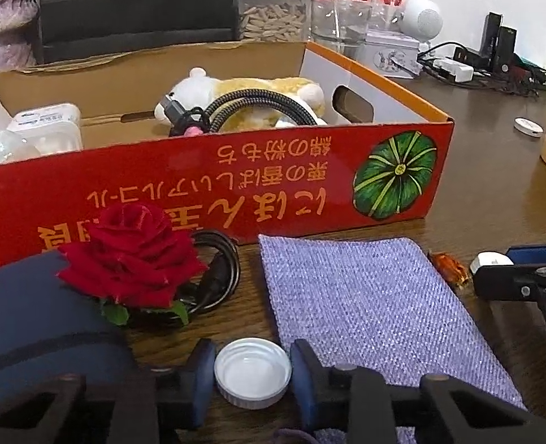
distance camera to pixel (326, 119): 37.6cm
pixel (197, 245) vs pixel (151, 417) nearer camera: Pixel (151, 417)
closer to viewer pixel (261, 388) vs pixel (518, 126): Pixel (261, 388)
measured depth of pixel (356, 394): 8.7cm
pixel (39, 361) observed depth: 12.5cm
direct distance pixel (197, 245)–pixel (261, 388): 9.4cm
